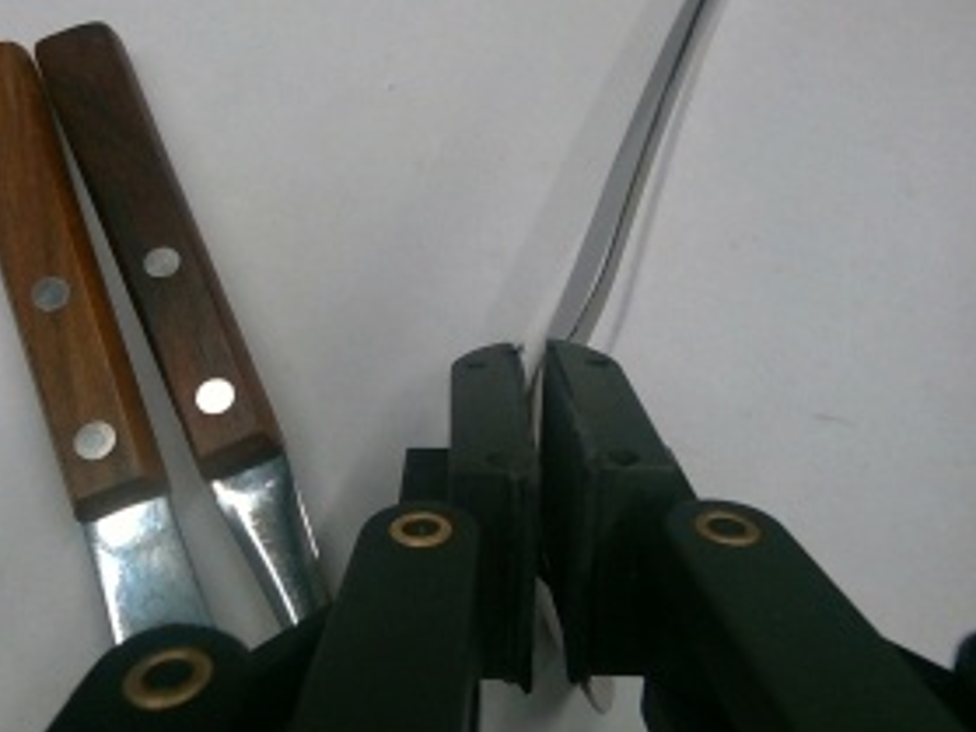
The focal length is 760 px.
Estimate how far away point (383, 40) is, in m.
0.164
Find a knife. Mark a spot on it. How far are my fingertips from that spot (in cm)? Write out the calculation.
Where the fingertips would meet: at (523, 407), depth ≈ 11.4 cm
Knife: at (183, 306), depth ≈ 12.3 cm
Forward = object depth - fingertip depth = 12.3 - 11.4 = 0.9 cm
Right of the fingertips ≈ -5.4 cm
Down from the fingertips ≈ -1.6 cm
Straight-line distance = √(forward² + right² + down²) = √(0.9² + (-5.4)² + (-1.6)²) = 5.7 cm
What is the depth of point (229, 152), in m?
0.150
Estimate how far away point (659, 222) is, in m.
0.147
